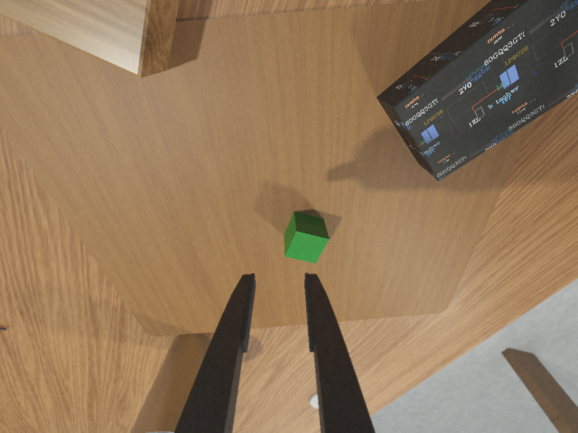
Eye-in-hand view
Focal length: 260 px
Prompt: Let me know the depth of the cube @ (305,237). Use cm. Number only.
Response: 22.2

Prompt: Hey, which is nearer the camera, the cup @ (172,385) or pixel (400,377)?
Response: cup @ (172,385)

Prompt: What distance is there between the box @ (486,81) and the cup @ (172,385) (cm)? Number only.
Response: 39.6

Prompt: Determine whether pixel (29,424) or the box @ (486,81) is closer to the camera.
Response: box @ (486,81)

